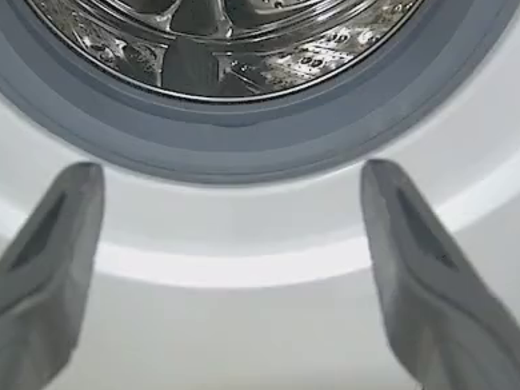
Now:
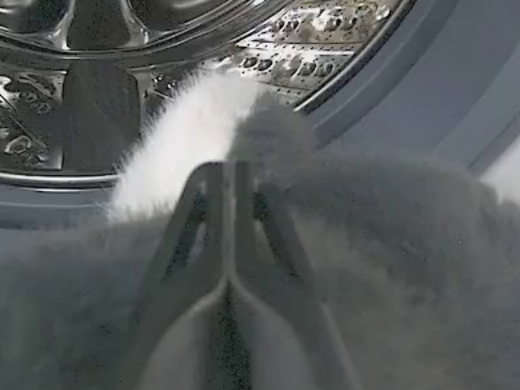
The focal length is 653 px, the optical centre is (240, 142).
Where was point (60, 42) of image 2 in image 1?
[166, 24]
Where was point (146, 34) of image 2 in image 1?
[230, 29]
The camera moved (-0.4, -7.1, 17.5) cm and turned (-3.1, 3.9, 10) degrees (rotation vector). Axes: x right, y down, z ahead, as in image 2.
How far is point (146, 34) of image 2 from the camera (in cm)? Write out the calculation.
Match in image 1: (230, 29)
Lens distortion: small
Corrected for the turn = (230, 29) rotated by (3.1, -3.9, -10) degrees = (162, -1)
Disparity in y = -1 - 34 = -35 px
Pixels from centre = -1 - 142 = -143 px
Depth = (focal length · move down - pixels from centre · move ahead) / disparity = (653 · (-7.1) - (-143) · 17.5) / (-35) = (-4636.3 - (-2502.5)) / (-35) = -2133.8 / (-35) = 61.0 cm
